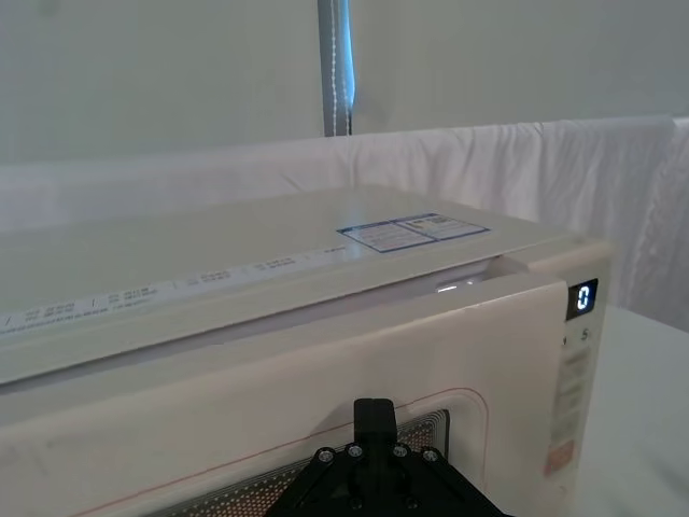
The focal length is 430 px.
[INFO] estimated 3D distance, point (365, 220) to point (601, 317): 18.6 cm
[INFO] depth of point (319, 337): 17.9 cm
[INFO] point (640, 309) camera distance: 100.9 cm
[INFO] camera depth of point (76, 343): 17.3 cm
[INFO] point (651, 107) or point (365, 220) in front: Point (365, 220)
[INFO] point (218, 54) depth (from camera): 68.3 cm
